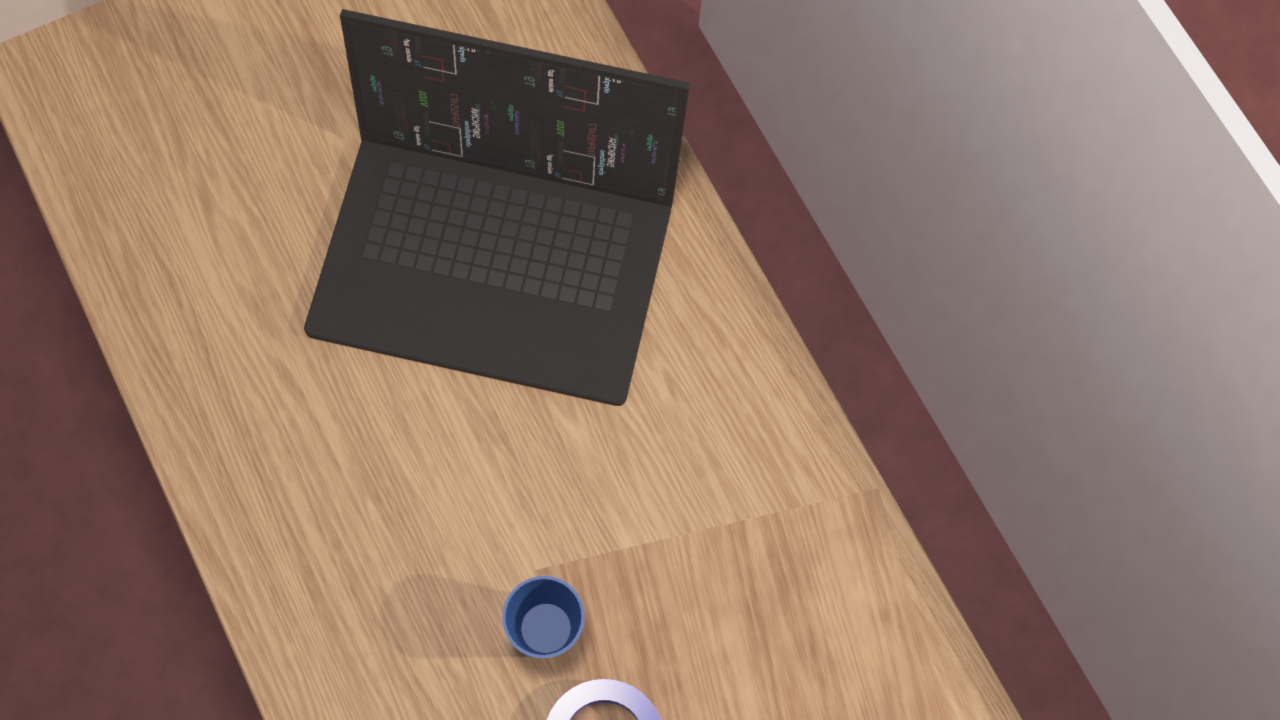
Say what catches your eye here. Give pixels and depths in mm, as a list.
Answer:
- laptop (500, 209): 1646 mm

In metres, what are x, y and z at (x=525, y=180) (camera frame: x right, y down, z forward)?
(-0.121, -0.189, 1.658)

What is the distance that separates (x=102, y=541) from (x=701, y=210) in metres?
1.104

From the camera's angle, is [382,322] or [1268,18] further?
[1268,18]

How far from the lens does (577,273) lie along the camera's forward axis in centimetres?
162.6

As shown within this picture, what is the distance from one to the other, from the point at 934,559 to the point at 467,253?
0.970 meters

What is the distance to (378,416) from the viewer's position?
1.587 metres

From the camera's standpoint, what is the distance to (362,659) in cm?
151.2

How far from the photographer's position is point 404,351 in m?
1.596

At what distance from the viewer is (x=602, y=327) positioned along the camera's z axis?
1.610m

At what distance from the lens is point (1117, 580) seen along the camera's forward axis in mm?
1964

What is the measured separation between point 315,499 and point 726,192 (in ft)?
3.526

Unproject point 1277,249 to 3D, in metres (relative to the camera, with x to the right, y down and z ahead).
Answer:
(0.536, -0.093, 1.321)

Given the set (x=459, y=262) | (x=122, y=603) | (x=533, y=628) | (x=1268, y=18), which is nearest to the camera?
(x=533, y=628)

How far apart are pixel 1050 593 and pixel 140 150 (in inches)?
53.17

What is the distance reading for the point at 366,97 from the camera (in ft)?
5.234

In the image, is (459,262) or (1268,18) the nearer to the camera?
(459,262)

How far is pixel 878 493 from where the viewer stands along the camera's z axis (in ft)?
5.166
